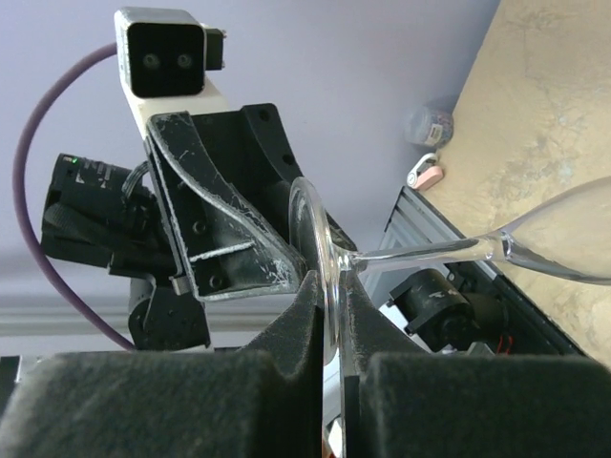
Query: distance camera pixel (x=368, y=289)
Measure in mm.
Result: The depth is 826 mm.
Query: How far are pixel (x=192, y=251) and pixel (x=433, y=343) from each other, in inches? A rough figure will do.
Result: 13 in
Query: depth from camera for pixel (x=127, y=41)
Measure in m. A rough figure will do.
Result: It's about 0.22 m away.
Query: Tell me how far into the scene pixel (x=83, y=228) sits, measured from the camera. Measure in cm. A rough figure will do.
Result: Estimated at 28 cm.
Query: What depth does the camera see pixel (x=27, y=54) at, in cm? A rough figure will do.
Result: 49 cm from the camera.
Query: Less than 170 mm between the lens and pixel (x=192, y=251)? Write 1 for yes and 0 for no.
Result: 0
